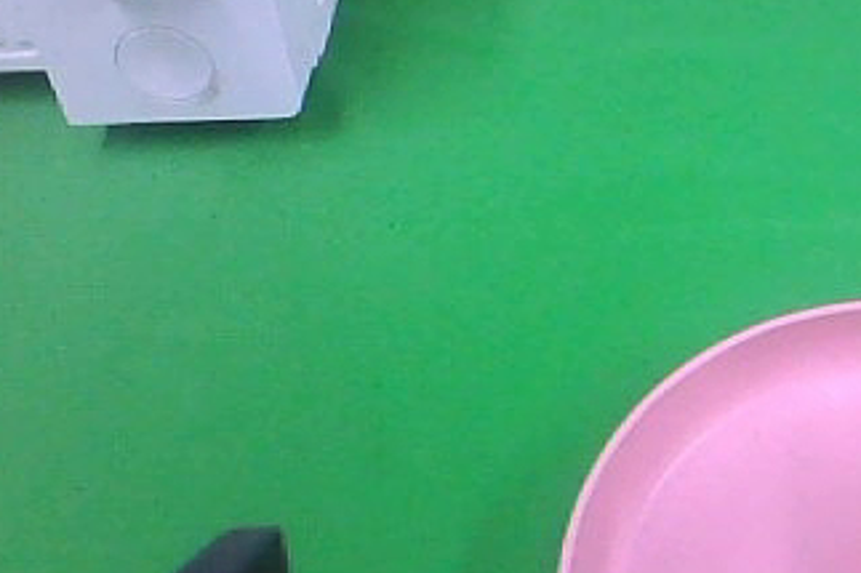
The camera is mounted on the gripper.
the button at (161, 62) width (real): 3.5 cm.
viewer distance to the button at (161, 62): 50.3 cm.
